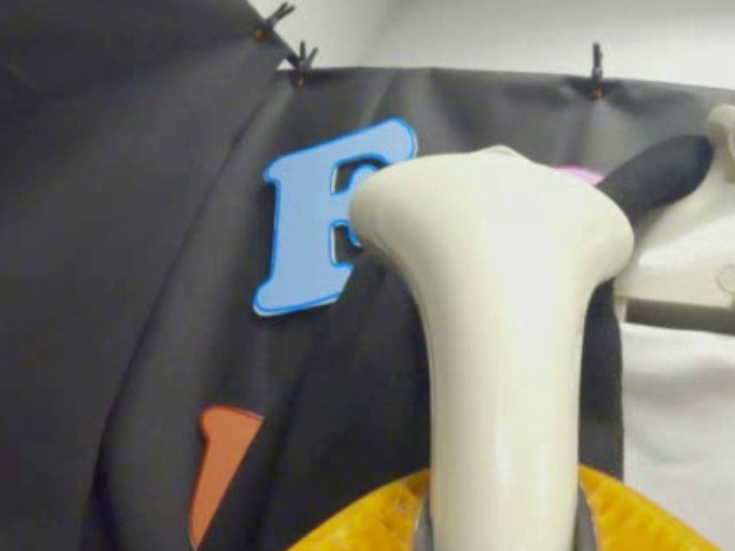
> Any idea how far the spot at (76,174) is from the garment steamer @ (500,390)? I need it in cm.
Roughly 72.9 cm in a straight line.
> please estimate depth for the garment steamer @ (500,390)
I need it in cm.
Close to 11.8 cm.
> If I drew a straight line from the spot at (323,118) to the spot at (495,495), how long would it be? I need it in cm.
96.5 cm
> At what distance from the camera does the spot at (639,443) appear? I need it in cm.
Maybe 16.7 cm.
